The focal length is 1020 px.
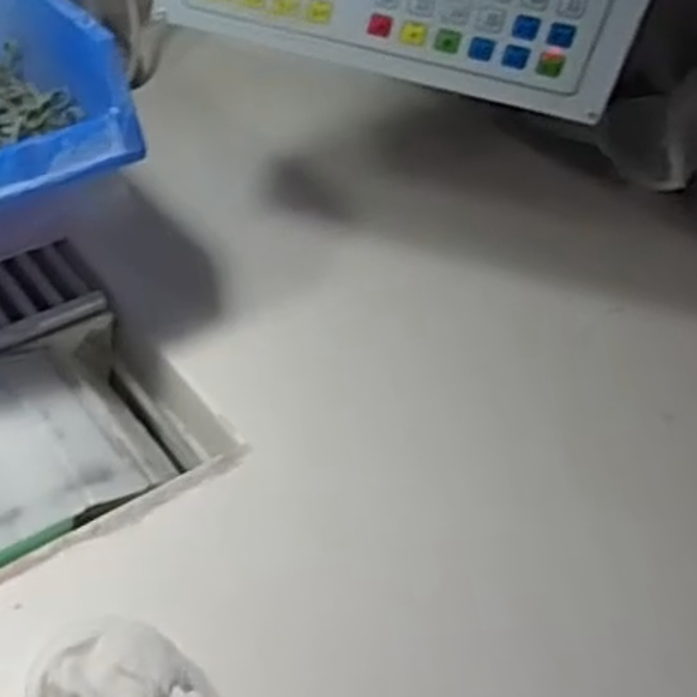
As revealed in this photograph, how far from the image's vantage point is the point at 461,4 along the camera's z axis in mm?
519

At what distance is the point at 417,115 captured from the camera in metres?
0.797

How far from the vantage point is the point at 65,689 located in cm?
43.8

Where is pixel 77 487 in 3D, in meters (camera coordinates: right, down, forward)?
(-0.139, 0.071, 0.525)

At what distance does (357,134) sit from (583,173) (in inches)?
6.52

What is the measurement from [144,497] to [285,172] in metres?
0.299

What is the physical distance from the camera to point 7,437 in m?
0.534

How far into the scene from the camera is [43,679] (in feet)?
1.444

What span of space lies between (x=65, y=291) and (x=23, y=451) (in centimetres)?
12.3

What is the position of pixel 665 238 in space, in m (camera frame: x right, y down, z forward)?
(0.212, -0.078, 0.732)

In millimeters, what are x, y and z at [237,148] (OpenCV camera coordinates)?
(-84, -151, 758)

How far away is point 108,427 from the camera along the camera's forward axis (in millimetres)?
563

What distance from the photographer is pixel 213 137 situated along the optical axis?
764 millimetres

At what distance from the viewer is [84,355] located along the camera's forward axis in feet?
2.061

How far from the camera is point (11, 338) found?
0.590m
